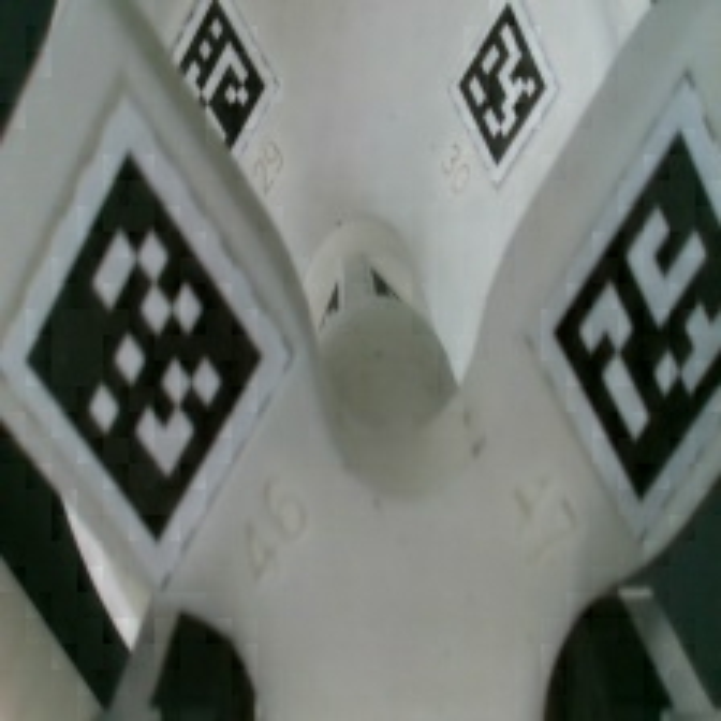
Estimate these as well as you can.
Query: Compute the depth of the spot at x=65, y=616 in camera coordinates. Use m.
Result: 0.189 m
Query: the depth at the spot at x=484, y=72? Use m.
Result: 0.161 m
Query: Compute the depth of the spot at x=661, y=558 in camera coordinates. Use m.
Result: 0.205 m
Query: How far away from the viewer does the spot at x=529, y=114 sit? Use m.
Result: 0.165 m
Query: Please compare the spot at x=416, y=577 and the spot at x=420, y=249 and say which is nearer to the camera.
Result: the spot at x=416, y=577
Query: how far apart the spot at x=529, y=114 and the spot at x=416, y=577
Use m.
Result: 0.122 m
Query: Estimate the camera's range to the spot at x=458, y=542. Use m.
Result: 0.069 m
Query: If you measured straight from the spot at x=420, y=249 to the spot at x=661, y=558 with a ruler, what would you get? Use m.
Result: 0.125 m
